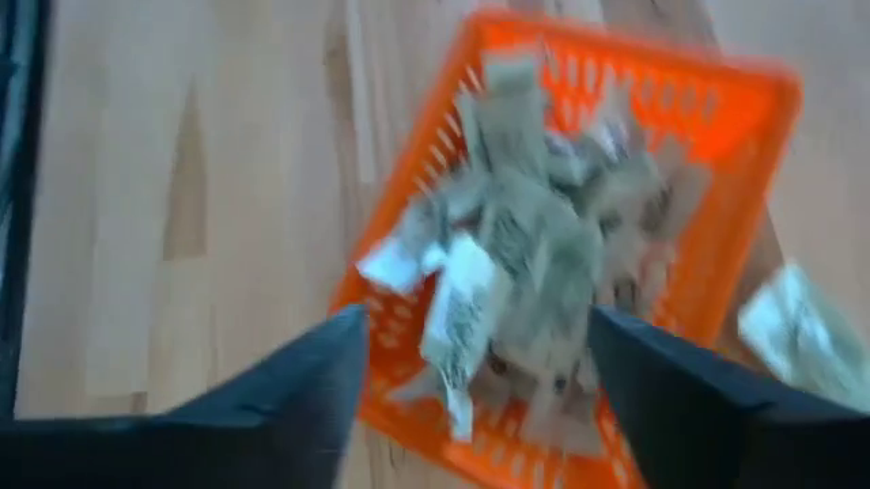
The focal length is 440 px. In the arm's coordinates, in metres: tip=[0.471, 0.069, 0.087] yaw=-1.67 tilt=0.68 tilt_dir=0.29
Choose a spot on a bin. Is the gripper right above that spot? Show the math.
Bin: at (545, 251)
Going straight down, the gripper lands at: (517, 335)
Error right in the picture ≈ 0.013 m
Error up in the picture ≈ 0.027 m
Picture right, in the arm's axes = (cos(yaw), sin(yaw)) = (cos(-1.67), sin(-1.67)) = (-0.099, -0.995)
Picture up, in the arm's axes = (-sin(yaw), cos(yaw)) = (0.995, -0.099)
Move = error right × picture right + error up × picture up = 0.013 × (-0.099, -0.995) + 0.027 × (0.995, -0.099) = (0.026, -0.016) m
Target = tip + move = (0.471, 0.069) + (0.026, -0.016) = (0.497, 0.053) m
Length of the move = √(0.026² + (-0.016)²) = 0.031 m
Lined up (within 0.02 m)? 0.031 ≥ 0.02, so no
